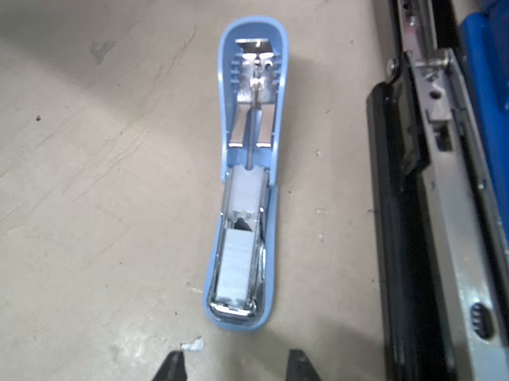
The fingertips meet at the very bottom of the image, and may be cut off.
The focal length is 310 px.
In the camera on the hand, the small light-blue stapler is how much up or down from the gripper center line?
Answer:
Up: 3.5 centimeters
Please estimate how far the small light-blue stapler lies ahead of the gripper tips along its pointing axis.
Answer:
Approximately 5.3 centimeters
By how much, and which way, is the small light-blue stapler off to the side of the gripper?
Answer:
Right: 0.6 centimeters
